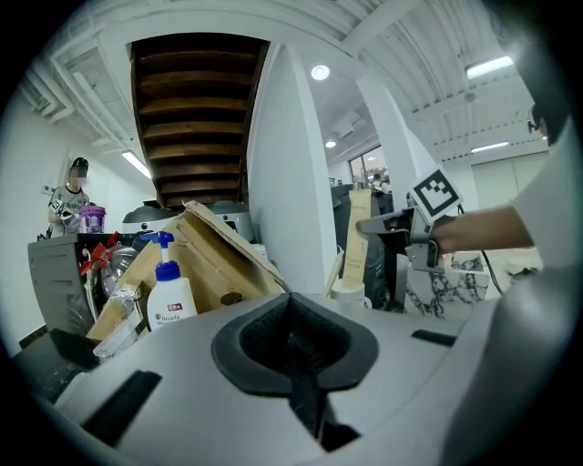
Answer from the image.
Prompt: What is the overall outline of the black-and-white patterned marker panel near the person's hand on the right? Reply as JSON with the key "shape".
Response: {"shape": "square"}

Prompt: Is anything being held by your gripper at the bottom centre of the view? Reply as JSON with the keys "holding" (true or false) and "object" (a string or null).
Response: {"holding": false, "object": null}

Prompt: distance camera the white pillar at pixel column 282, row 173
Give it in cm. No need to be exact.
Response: About 94 cm from the camera.

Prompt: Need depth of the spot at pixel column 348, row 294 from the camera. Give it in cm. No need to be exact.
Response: The depth is 27 cm.

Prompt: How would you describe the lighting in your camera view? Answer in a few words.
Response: Bright indoor lighting from ceiling lights

